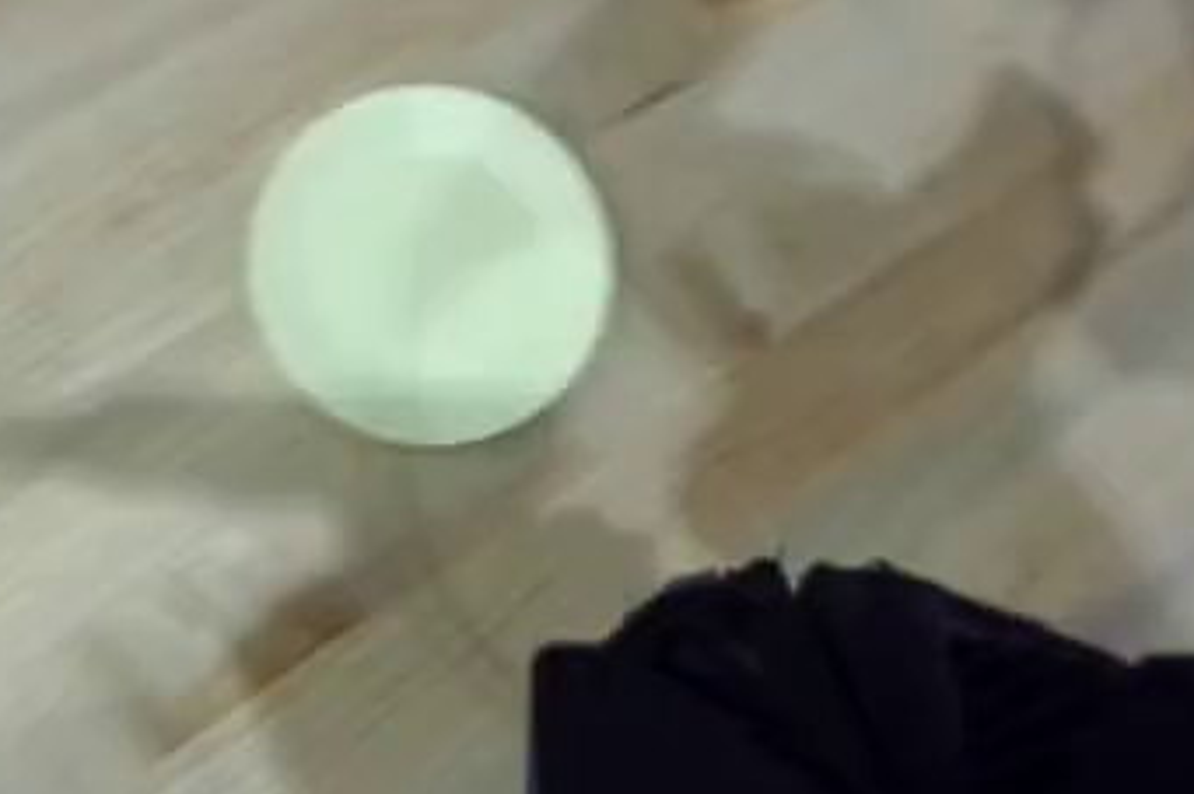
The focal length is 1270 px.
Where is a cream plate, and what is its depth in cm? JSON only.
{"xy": [432, 264], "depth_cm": 40.8}
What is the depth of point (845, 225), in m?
0.44
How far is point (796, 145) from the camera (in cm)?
43.7
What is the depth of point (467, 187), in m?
0.41
